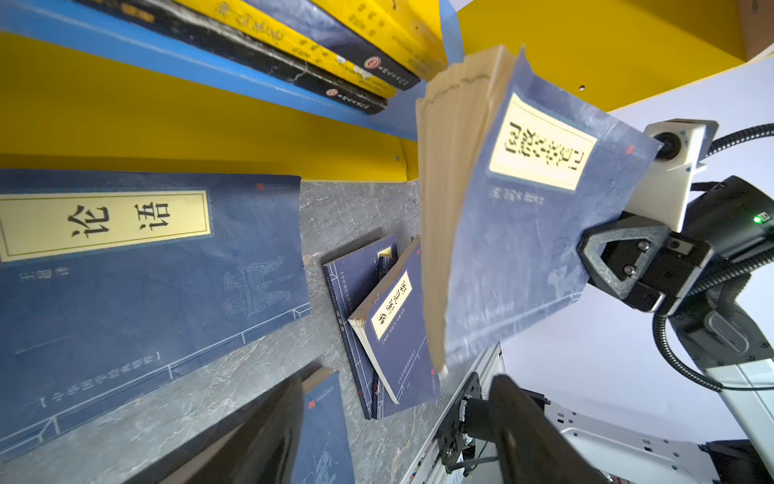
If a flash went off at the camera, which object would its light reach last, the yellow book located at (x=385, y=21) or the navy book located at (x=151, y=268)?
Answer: The navy book.
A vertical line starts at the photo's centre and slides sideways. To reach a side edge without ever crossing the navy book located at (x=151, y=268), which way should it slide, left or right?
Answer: Right.
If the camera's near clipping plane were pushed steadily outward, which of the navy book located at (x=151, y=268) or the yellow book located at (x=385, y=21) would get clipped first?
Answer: The yellow book.
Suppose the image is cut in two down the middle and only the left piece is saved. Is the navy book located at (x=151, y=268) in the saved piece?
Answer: Yes.
